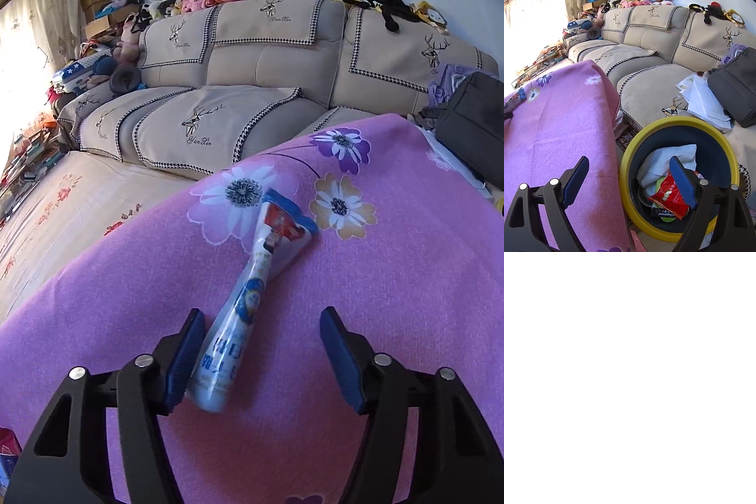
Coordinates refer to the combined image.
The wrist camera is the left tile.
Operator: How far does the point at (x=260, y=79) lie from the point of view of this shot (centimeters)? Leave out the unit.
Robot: 96.8
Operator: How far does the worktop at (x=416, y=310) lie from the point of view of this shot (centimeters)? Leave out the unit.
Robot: 11.9
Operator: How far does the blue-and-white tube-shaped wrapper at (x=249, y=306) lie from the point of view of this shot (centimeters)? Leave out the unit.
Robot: 10.9
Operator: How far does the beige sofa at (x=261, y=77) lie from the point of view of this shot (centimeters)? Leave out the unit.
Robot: 95.7
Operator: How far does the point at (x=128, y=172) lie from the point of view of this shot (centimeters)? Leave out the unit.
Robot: 111.6
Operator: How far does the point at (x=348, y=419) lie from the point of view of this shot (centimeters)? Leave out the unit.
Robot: 9.2
